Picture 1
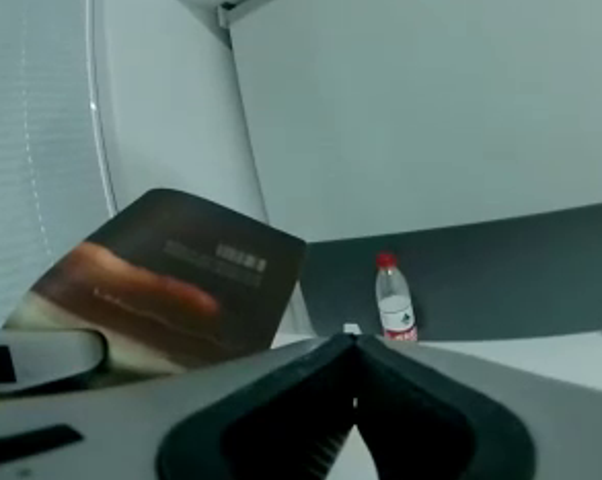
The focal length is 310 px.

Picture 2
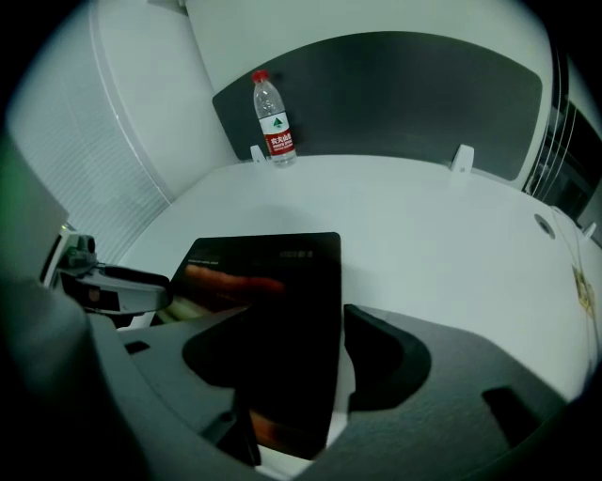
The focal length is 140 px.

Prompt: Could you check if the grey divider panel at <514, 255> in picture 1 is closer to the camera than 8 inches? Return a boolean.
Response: false

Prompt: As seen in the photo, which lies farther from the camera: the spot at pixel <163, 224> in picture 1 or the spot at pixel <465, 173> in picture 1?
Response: spot at pixel <465, 173> in picture 1

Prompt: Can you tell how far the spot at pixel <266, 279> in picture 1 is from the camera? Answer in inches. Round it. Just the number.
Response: 9

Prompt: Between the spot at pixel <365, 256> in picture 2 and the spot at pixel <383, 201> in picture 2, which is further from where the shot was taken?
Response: spot at pixel <383, 201> in picture 2

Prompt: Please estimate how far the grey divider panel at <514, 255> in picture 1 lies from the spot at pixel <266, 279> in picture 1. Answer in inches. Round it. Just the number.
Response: 18

